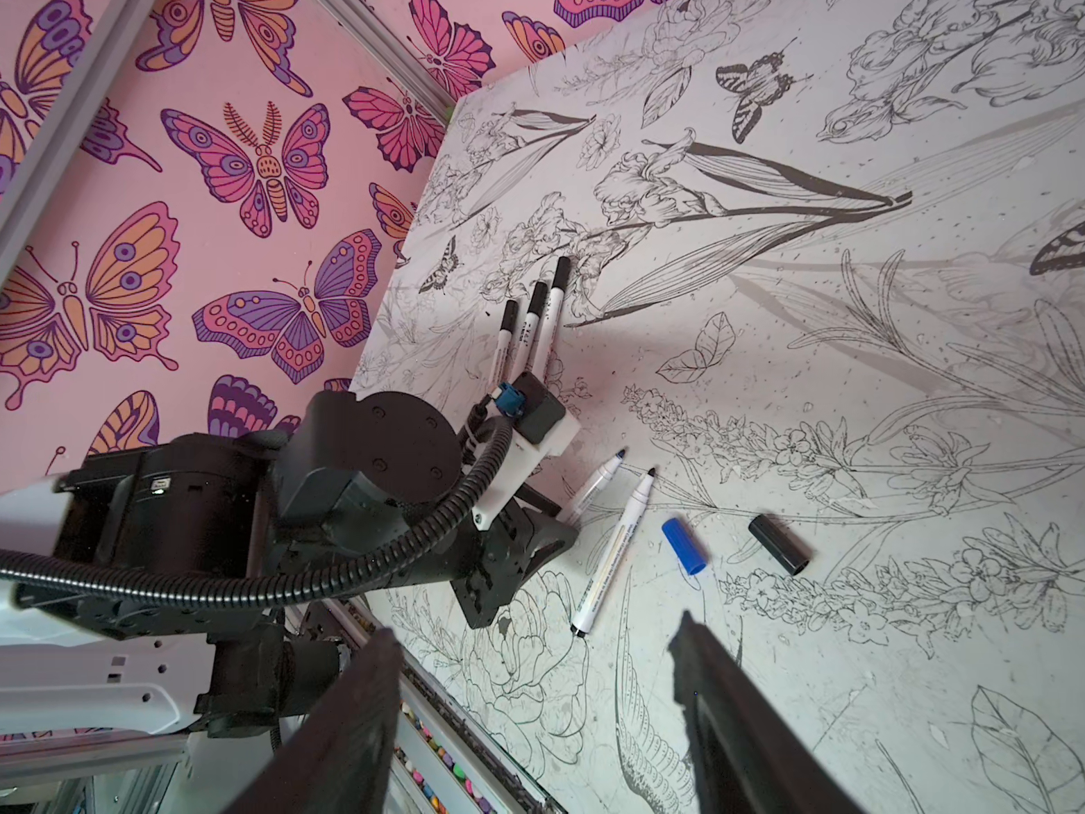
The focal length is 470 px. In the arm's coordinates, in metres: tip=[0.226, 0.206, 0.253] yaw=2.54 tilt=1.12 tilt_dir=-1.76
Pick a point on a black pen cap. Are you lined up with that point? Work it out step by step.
Black pen cap: pixel (768, 531)
Where the gripper would land if lowered straight down: (812, 656)
Offset right in the picture ≈ -0.005 m
Offset up in the picture ≈ 0.062 m
Picture right, in the arm's axes = (cos(yaw), sin(yaw)) = (cos(2.54), sin(2.54)) = (-0.824, 0.566)
Picture up, in the arm's axes = (-sin(yaw), cos(yaw)) = (-0.566, -0.824)
Move = offset right × picture right + offset up × picture up = -0.005 × (-0.824, 0.566) + 0.062 × (-0.566, -0.824) = (-0.031, -0.054) m
Goal = tip + move = (0.226, 0.206) + (-0.031, -0.054) = (0.195, 0.152) m
Distance to move = √((-0.031)² + (-0.054)²) = 0.062 m
Lined up (within 0.02 m)? 0.062 ≥ 0.02, so no
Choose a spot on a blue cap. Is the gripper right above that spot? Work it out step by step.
Blue cap: pixel (681, 540)
Where the gripper would land if lowered straight down: (812, 656)
Offset right in the picture ≈ -0.061 m
Offset up in the picture ≈ 0.065 m
Picture right, in the arm's axes = (cos(yaw), sin(yaw)) = (cos(2.54), sin(2.54)) = (-0.824, 0.566)
Picture up, in the arm's axes = (-sin(yaw), cos(yaw)) = (-0.566, -0.824)
Move = offset right × picture right + offset up × picture up = -0.061 × (-0.824, 0.566) + 0.065 × (-0.566, -0.824) = (0.013, -0.088) m
Goal = tip + move = (0.226, 0.206) + (0.013, -0.088) = (0.239, 0.118) m
Distance to move = √(0.013² + (-0.088)²) = 0.089 m
Lined up (within 0.02 m)? 0.089 ≥ 0.02, so no
